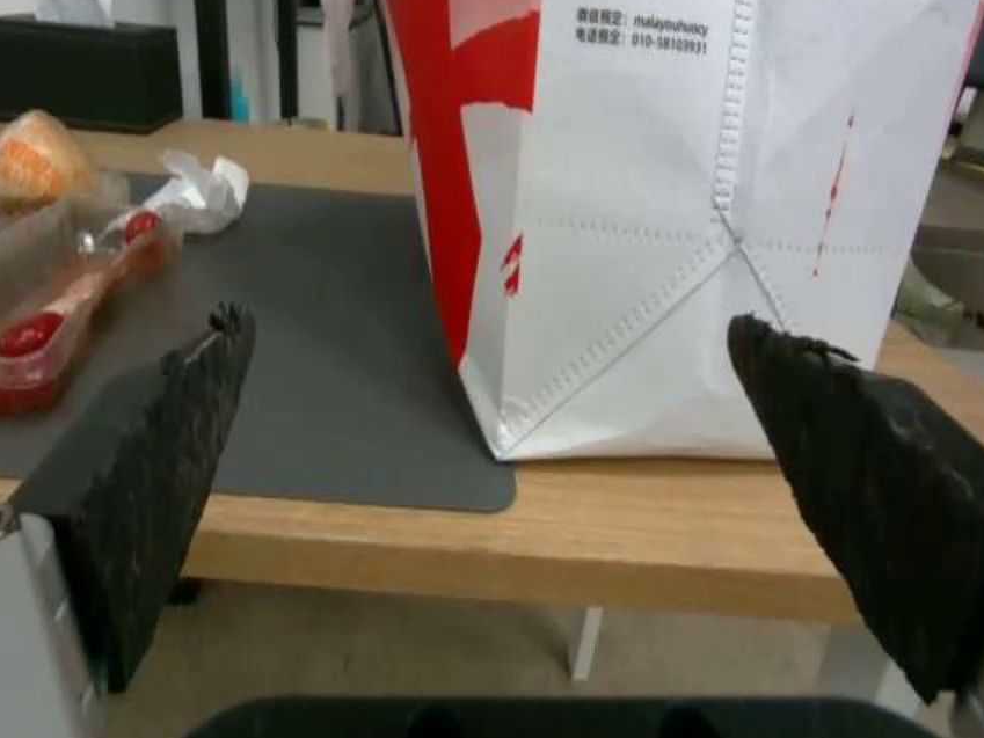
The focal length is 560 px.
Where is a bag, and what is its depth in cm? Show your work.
Pixel: (698, 180)
Edges: (415, 186), (930, 186)
Apparent span = 930 - 415 = 515 px
Actual span ≈ 26.2 cm
Depth = focal length * actual span / apparent span = 560 * 26.2 / 515 = 28.5 cm
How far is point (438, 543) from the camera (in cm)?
25.5
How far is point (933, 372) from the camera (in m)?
0.409
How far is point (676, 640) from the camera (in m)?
1.163
